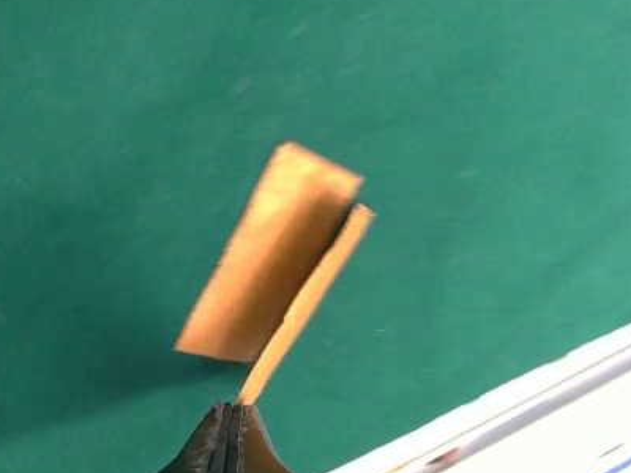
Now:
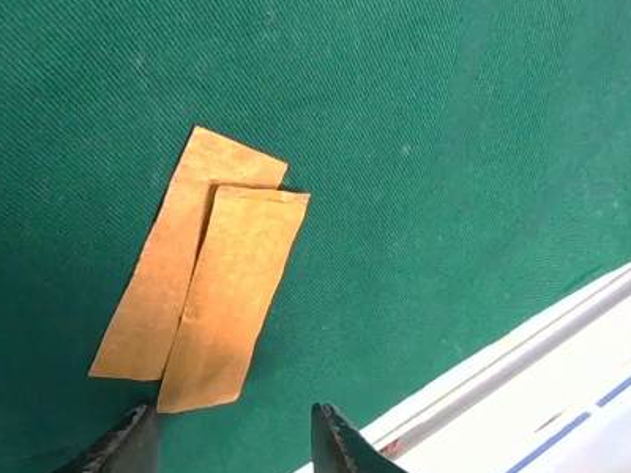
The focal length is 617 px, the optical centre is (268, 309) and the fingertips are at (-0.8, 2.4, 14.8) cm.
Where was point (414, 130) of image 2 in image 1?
[477, 156]
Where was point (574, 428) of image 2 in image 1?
out of view
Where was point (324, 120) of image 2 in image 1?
[395, 143]
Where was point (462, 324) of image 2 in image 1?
[518, 341]
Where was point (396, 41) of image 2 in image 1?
[465, 78]
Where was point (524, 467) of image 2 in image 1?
out of view
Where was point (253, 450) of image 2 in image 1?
[307, 438]
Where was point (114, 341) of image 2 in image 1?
[197, 321]
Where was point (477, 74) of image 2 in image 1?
[541, 109]
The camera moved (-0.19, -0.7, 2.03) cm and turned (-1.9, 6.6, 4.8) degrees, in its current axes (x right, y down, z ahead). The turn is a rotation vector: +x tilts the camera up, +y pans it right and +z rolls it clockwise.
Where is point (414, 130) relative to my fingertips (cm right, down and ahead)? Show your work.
Match in image 1: (477, 156)
Lens distortion: small
Corrected for the turn = (477, 156) rotated by (1.9, -6.6, -4.8) degrees = (388, 125)
Shift in x = 388 - 414 = -26 px
Pixels from centre = 388 - 268 = 120 px
Depth = (focal length · move right - pixels from centre · move ahead) / shift = (617 · (-0.19) - 120 · 2.03) / (-26) = (-117.23 - 243.6) / (-26) = -360.83 / (-26) = 13.9 cm
Right of the camera = (x - centre x) · depth / focal length = (414 - 268) · 13.9 / 617 = 3.3 cm
Down from the camera = (y - centre y) · depth / focal length = (130 - 309) · 13.9 / 617 = -4.0 cm
Offset = (right, down, depth) - fingertips = (3.3, -4.0, 13.9) - (-0.8, 2.4, 14.8) = (4.1, -6.4, -0.9) cm
Is that point where the fingertips would close? no
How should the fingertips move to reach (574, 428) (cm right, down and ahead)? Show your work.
Match in image 1: out of view, so can't triangulate
Depth ≈ 33.2 cm
Right of the camera = (x - centre x) · depth / focal length = (574 - 268) · 33.2 / 617 = 16.5 cm
Down from the camera = (y - centre y) · depth / focal length = (428 - 309) · 33.2 / 617 = 6.4 cm
Offset = (right, down, depth) - fingertips = (16.5, 6.4, 33.2) - (-0.8, 2.4, 14.8) = (17.3, 4.0, 18.4) cm
Is that point where the fingertips would close? no
